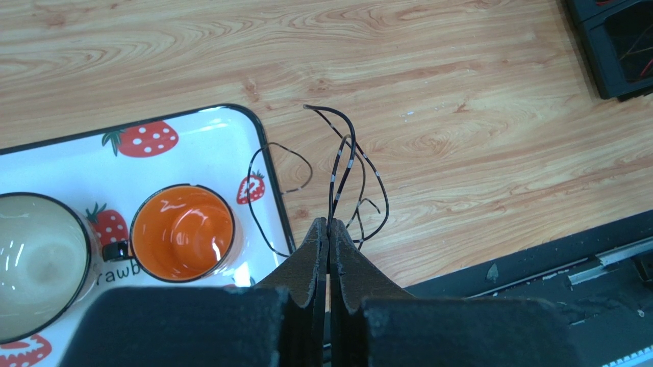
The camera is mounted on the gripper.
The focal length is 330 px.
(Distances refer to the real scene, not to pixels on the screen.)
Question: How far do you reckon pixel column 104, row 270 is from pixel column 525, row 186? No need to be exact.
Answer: Roughly 52 cm in a straight line.

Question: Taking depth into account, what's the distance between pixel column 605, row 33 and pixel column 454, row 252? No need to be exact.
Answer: They're about 38 cm apart.

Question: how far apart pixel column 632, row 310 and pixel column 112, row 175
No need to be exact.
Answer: Best guess: 65 cm.

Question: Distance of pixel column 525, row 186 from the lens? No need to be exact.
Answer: Around 44 cm.

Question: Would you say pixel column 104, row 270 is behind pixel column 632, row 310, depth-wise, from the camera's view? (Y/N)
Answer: N

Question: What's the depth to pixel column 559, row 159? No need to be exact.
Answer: About 46 cm from the camera.

